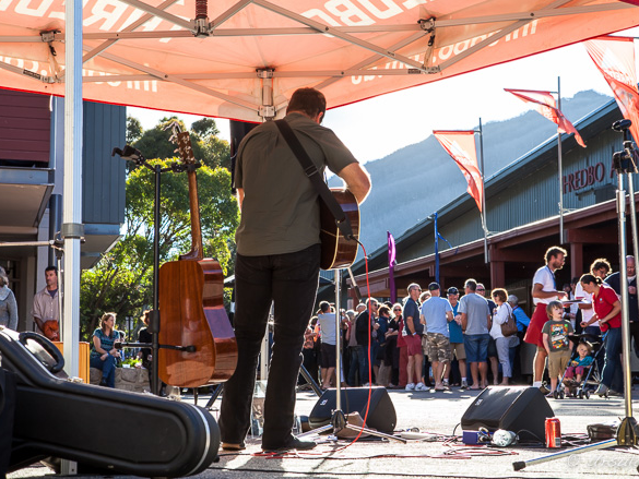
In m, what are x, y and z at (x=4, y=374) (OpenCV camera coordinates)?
(-1.04, 0.45, 2.89)

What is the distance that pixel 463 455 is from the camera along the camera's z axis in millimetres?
4974

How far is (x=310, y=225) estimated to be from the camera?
4791 mm

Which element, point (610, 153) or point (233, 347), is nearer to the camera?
point (233, 347)

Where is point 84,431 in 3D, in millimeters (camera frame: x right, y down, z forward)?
(-797, 652, 2976)

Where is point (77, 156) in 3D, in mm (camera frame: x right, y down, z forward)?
(-1052, -360, 3807)

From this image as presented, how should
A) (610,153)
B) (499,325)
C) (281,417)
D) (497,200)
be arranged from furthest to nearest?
(497,200) > (610,153) > (499,325) > (281,417)

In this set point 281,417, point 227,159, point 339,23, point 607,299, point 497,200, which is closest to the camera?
point 281,417

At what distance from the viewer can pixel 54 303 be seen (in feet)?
36.7

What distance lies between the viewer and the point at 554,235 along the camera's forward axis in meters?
23.2

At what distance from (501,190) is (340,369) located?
96.1 ft

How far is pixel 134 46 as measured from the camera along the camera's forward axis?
6644mm

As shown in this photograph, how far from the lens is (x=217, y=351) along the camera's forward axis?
5.26m

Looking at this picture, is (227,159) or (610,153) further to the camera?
(227,159)

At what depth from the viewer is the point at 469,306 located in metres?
15.2

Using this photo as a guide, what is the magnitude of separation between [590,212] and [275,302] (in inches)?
644

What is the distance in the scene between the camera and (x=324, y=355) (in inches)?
717

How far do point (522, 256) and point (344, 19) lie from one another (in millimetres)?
20902

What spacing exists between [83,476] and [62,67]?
3.76 metres

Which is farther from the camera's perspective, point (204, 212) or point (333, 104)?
point (204, 212)

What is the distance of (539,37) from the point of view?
19.4 feet

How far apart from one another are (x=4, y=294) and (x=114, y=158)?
9.27 meters

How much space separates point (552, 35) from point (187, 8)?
2.53 meters
